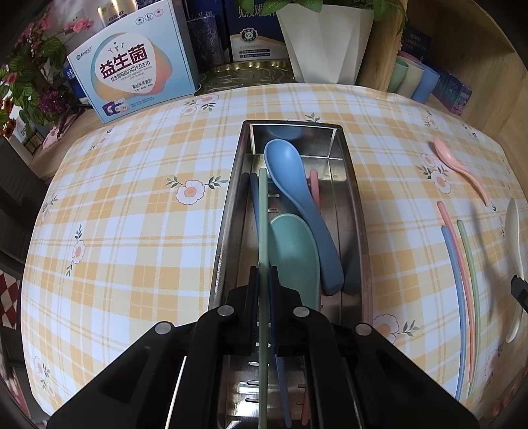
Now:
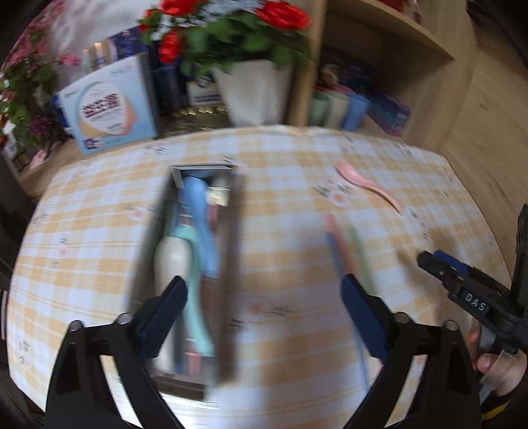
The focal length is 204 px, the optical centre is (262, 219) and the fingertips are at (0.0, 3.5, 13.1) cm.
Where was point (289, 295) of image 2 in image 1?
[416, 308]
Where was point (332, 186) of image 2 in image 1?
[432, 167]
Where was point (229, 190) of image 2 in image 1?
[340, 160]
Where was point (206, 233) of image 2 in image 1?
[314, 221]
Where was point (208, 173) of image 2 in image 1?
[299, 133]
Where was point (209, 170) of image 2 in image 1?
[304, 128]
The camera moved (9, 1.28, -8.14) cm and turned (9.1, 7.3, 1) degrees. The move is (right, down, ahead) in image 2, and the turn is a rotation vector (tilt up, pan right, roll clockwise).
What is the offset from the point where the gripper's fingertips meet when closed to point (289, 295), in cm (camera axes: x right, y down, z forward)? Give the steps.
Same point in image 1: (416, 308)
Lens distortion: too large to triangulate
Estimated depth ≈ 21.0 cm
Right of the camera ≈ 2.9 cm
Down from the camera ≈ 8.3 cm
From the fingertips = (right, down, depth) - fingertips = (2.9, 8.3, 21.0) - (0.0, 3.5, 13.1) = (2.9, 4.8, 7.9) cm
Between the fingers? no
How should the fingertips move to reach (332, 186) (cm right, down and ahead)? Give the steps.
Same point in image 1: (432, 167)
Lens distortion: too large to triangulate
Estimated depth ≈ 31.8 cm
Right of the camera ≈ 11.4 cm
Down from the camera ≈ -5.3 cm
From the fingertips = (right, down, depth) - fingertips = (11.4, -5.3, 31.8) - (0.0, 3.5, 13.1) = (11.4, -8.8, 18.7) cm
Between the fingers? no
